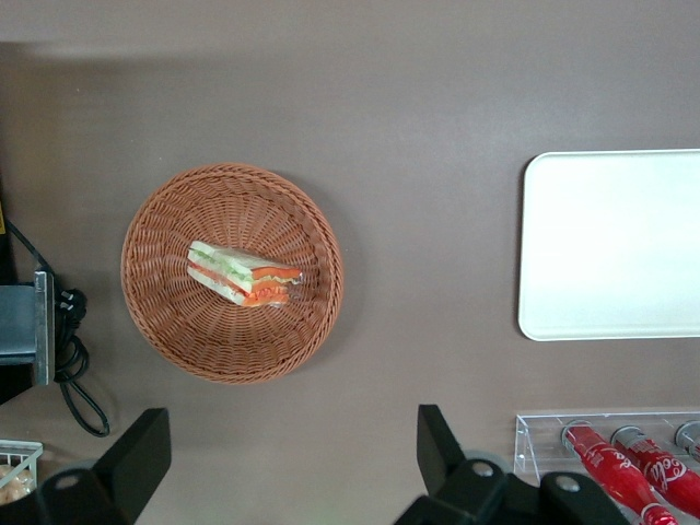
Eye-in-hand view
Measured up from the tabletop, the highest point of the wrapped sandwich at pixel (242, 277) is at 9.5 cm.
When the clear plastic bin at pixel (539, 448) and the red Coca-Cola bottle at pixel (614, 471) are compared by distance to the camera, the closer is the red Coca-Cola bottle.
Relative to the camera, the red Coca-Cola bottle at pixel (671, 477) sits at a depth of 54.3 cm.
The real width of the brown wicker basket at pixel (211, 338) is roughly 29.5 cm.
